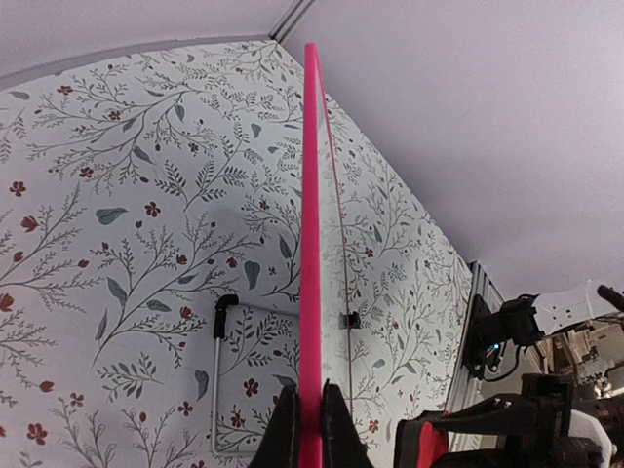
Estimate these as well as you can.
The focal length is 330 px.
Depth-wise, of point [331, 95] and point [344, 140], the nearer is point [344, 140].
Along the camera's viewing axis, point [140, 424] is 0.213 m out.
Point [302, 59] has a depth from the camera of 0.719 m.
